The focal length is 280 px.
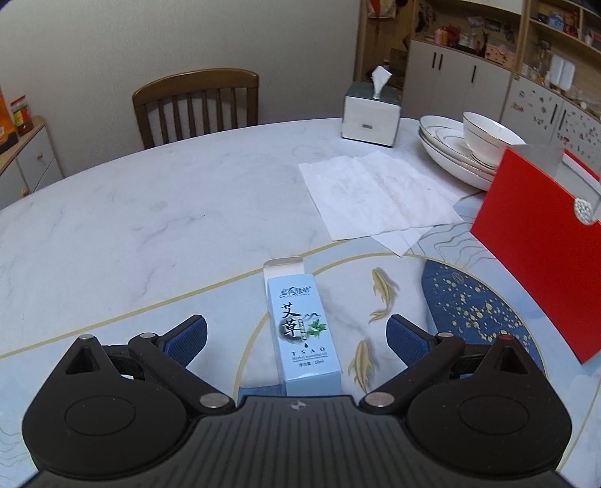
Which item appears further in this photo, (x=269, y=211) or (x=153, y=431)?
(x=269, y=211)

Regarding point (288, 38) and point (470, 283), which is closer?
point (470, 283)

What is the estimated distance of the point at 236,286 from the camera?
210 mm

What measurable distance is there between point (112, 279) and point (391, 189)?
0.304 m

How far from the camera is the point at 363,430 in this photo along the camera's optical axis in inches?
1.88

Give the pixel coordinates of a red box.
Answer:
(541,244)

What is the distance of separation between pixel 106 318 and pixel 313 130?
1.309ft

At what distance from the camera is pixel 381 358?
0.172 meters

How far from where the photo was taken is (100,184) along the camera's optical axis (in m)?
0.311

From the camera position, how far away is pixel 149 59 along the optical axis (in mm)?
686

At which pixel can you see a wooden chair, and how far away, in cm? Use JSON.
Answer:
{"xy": [197, 83], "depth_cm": 80.1}

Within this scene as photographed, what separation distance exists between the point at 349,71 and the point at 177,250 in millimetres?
1199

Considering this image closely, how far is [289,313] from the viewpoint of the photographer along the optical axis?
0.158m

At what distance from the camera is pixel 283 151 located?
1.219ft

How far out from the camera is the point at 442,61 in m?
1.626

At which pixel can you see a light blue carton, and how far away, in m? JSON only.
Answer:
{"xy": [304, 334], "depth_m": 0.149}

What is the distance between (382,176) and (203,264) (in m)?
0.236

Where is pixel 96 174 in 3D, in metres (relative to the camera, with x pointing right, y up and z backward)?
(-0.301, 0.114, -0.331)

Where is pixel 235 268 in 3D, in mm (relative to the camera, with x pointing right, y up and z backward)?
(-50, -14, -222)

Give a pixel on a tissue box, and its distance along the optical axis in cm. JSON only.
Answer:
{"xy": [372, 115], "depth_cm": 37.6}
